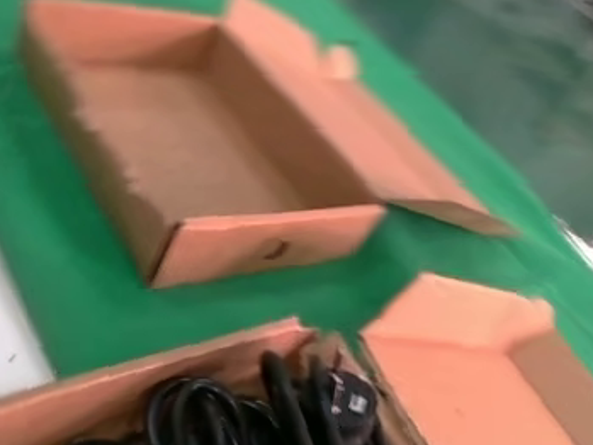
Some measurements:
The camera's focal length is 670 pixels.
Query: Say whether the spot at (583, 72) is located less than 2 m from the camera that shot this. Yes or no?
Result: no
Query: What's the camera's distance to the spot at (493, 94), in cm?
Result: 304.7 cm
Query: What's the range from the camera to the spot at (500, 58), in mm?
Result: 3463 mm
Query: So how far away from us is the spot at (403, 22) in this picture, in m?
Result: 3.248 m
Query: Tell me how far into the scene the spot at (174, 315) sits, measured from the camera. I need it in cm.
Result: 38.3 cm
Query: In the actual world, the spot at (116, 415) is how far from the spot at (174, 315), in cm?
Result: 9.2 cm
